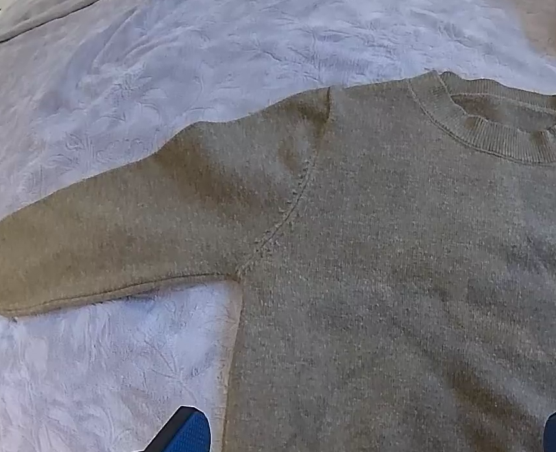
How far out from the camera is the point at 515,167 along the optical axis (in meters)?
0.294

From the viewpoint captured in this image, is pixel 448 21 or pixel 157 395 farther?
pixel 448 21

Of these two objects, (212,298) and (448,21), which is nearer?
(212,298)

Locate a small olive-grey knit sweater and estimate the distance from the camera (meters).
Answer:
(436, 307), 0.250 meters

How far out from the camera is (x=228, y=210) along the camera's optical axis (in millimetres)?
301

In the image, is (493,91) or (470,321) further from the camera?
(493,91)

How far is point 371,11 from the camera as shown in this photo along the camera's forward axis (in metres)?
0.420

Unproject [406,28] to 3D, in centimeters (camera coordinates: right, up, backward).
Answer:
(13.0, 23.1, -40.1)

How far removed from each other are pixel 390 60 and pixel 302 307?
268 millimetres

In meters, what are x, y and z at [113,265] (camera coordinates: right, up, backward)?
(-0.132, -0.026, -0.297)

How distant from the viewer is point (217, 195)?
306 millimetres

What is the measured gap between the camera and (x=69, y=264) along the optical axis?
307 mm

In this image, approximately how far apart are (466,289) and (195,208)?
0.683 feet

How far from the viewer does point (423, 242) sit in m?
0.275

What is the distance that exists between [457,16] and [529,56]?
0.326ft

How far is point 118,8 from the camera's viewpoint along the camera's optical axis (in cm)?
48.1

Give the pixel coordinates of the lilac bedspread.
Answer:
(111, 125)

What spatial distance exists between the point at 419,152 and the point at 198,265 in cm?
19.6

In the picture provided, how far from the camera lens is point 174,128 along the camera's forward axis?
0.361 metres
